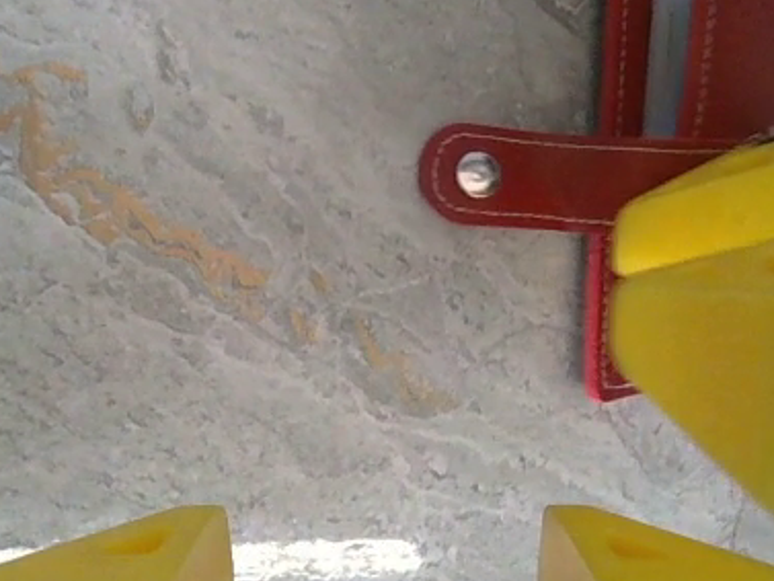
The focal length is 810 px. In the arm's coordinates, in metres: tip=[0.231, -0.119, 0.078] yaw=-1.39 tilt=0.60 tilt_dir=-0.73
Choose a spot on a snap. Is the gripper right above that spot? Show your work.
Snap: at (477, 173)
Spot straight below the gripper: (212, 402)
Gap right in the image ≈ 0.056 m
Gap up in the image ≈ 0.044 m
Image right, in the arm's axes = (cos(yaw), sin(yaw)) = (cos(-1.39), sin(-1.39)) = (0.180, -0.984)
Image up, in the arm's axes = (-sin(yaw), cos(yaw)) = (0.984, 0.180)
Move = gap right × image right + gap up × image up = 0.056 × (0.180, -0.984) + 0.044 × (0.984, 0.180) = (0.053, -0.047) m
Target = tip + move = (0.231, -0.119) + (0.053, -0.047) = (0.284, -0.166) m
Distance to move = √(0.053² + (-0.047)²) = 0.071 m
Lined up (within 0.02 m)? 0.071 ≥ 0.02, so no
